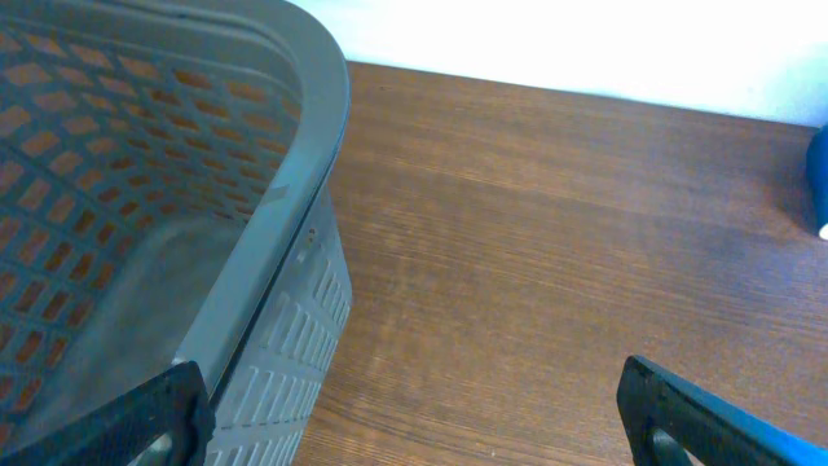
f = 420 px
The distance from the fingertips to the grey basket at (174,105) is 27 centimeters.
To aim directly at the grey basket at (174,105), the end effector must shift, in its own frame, up.
